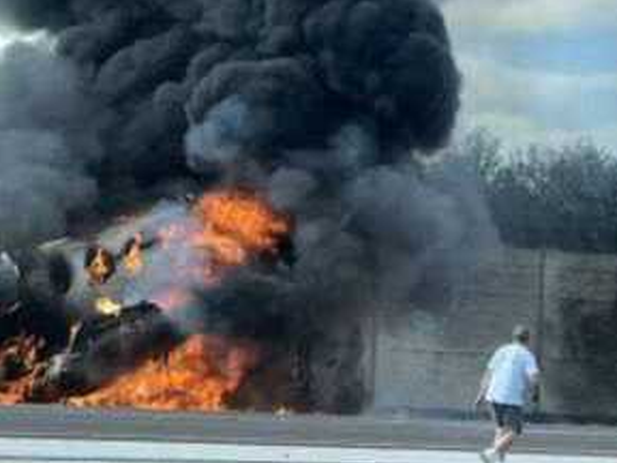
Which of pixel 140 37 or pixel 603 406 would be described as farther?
pixel 603 406

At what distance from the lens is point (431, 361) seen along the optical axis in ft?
150

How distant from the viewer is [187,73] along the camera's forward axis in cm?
3650

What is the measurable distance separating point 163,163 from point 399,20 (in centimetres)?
563

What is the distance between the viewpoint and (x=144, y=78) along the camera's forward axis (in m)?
36.8

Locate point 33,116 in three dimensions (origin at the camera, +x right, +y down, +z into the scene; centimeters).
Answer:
(-548, -229, 3632)

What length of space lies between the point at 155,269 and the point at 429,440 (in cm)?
879

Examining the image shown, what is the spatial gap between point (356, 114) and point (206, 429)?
1217 cm

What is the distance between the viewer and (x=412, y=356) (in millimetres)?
45332

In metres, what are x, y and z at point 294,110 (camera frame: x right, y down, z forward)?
(-0.27, -2.28, 34.74)

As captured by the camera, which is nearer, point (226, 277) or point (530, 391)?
point (530, 391)

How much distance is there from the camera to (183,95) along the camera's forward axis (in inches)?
1420

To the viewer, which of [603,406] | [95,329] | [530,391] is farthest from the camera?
[603,406]

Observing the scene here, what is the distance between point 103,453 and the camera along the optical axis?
17.6 metres

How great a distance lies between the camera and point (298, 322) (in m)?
35.4

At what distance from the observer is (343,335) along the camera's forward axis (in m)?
37.2

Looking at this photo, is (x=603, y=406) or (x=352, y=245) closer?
(x=352, y=245)

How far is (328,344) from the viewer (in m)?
36.9

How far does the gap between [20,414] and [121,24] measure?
518 inches

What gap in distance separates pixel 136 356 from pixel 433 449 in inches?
456

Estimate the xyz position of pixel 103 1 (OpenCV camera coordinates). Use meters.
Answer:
(-4.20, -4.75, 37.55)

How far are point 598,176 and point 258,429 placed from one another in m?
42.0

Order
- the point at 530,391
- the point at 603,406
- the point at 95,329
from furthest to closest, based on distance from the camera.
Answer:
the point at 603,406 → the point at 95,329 → the point at 530,391
